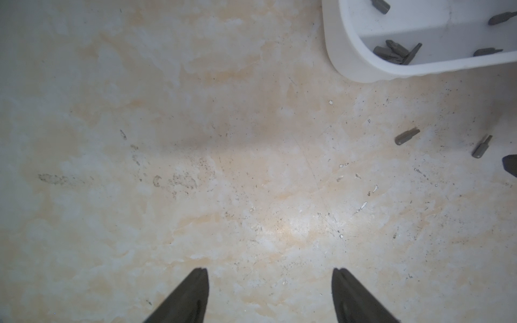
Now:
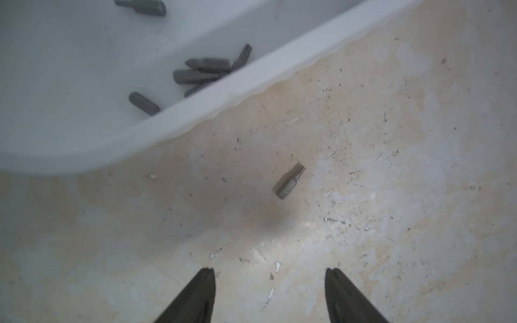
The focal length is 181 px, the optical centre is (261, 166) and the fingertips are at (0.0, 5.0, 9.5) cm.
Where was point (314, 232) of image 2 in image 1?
[405, 175]
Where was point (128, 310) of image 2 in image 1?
[277, 181]
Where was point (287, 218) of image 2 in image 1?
[394, 159]
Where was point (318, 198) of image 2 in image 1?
[416, 154]
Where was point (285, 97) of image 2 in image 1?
[424, 84]
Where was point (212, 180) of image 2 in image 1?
[362, 118]
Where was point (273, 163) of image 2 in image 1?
[400, 122]
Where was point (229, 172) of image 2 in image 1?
[373, 117]
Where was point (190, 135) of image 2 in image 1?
[363, 85]
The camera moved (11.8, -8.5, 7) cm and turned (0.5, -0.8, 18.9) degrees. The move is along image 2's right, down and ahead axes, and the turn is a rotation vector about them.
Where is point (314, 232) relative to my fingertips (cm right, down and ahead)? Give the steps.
In image 1: (405, 175)
Lens distortion: small
Without the rotation = (405, 175) rotated by (-0.5, 0.8, -18.9) degrees = (404, 129)
Parallax in y = 129 - 232 = -103 px
Pixels from centre = 129 - 166 = -37 px
Depth = (focal length * move down - pixels from centre * move ahead) / parallax = (181 * (-8.5) - (-37) * 7) / (-103) = (-1538.5 - (-259)) / (-103) = -1279.5 / (-103) = 12.4 cm
Right of the camera: about 3.6 cm
Down from the camera: about 4.3 cm
From the fingertips = (right, down, depth) - fingertips = (3.6, 4.3, 12.4) - (0.0, 5.0, 9.5) = (3.6, -0.7, 2.9) cm
Is that point where the fingertips would close? no
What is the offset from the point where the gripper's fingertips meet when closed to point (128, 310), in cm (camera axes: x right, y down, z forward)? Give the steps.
In image 1: (277, 181)
Lens distortion: small
Without the rotation = (277, 181) rotated by (-0.5, 0.8, -18.9) degrees = (284, 176)
Parallax in x = 284 - 128 = 156 px
Pixels from centre = 284 - 261 = 23 px
Depth = (focal length * move right - pixels from centre * move ahead) / parallax = (181 * 11.8 - 23 * 7) / 156 = (2135.8 - 161) / 156 = 1974.8 / 156 = 12.7 cm
Right of the camera: about -9.4 cm
Down from the camera: about 9.5 cm
From the fingertips = (right, down, depth) - fingertips = (-9.4, 9.5, 12.7) - (0.0, 5.0, 9.5) = (-9.4, 4.5, 3.2) cm
Is that point where the fingertips would close? no
